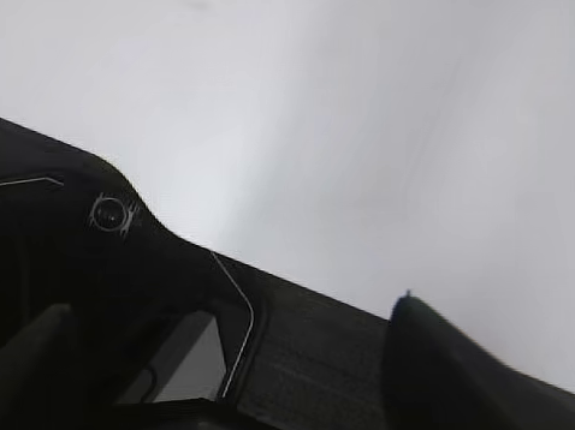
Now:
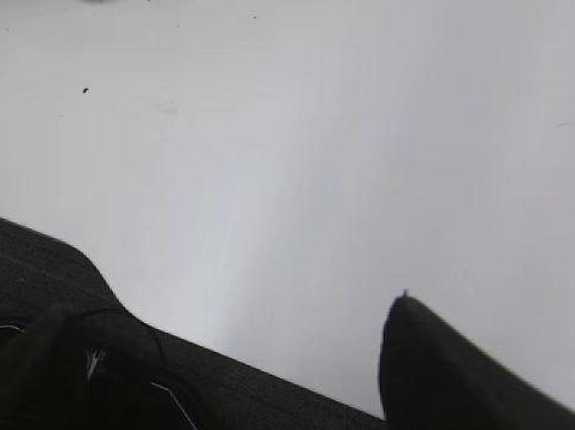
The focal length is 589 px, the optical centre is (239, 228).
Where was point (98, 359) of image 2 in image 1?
[133, 213]
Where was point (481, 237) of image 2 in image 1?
[533, 147]
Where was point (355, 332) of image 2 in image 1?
[389, 246]
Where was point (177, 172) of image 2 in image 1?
[207, 76]
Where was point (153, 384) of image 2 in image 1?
hidden
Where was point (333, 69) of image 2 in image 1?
out of view
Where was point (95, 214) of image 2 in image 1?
[123, 124]
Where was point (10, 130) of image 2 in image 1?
[26, 28]
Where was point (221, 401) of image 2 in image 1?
hidden
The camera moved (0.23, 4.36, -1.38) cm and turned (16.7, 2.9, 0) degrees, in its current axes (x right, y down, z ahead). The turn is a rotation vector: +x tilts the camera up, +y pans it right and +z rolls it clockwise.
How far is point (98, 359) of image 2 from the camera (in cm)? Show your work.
Match in image 1: (133, 213)
Lens distortion: small
Without the rotation = (133, 213) rotated by (-16.7, -2.9, 0) degrees = (97, 389)
Disparity in y = 389 - 359 = 30 px
Pixels from centre = 389 - 228 = 161 px
Depth = (focal length * move down - pixels from centre * move ahead) / disparity = (589 * 4.36 - 161 * (-1.38)) / 30 = (2568.04 - (-222.18)) / 30 = 2790.22 / 30 = 93.0 cm
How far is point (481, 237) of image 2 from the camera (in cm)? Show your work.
Match in image 1: (533, 147)
Lens distortion: small
Without the rotation = (533, 147) rotated by (-16.7, -2.9, 0) degrees = (497, 320)
Disparity in y = 320 - 237 = 83 px
Pixels from centre = 320 - 228 = 92 px
Depth = (focal length * move down - pixels from centre * move ahead) / disparity = (589 * 4.36 - 92 * (-1.38)) / 83 = (2568.04 - (-126.96)) / 83 = 2695 / 83 = 32.5 cm
